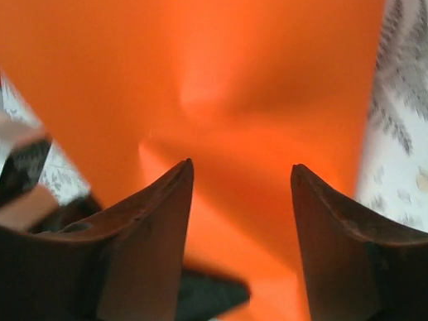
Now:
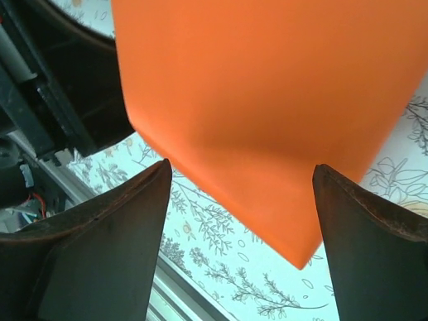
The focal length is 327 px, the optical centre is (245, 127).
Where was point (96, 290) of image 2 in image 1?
on the gripper
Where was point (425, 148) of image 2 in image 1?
hidden
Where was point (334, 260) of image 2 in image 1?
on the gripper
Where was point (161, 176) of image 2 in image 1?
on the gripper
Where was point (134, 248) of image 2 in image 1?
on the gripper
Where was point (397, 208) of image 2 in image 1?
on the gripper
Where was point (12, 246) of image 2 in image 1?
on the gripper
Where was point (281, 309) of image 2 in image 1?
out of view
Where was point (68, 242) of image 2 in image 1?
on the gripper
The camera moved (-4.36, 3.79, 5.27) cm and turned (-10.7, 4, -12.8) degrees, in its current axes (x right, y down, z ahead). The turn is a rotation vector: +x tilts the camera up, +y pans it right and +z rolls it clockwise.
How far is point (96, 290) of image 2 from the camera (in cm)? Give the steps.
Same point in image 1: it moves with the camera, so can't triangulate
Estimated depth: about 7.5 cm
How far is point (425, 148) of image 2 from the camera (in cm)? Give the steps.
Same point in image 1: hidden, so can't triangulate
Estimated depth: about 17.5 cm
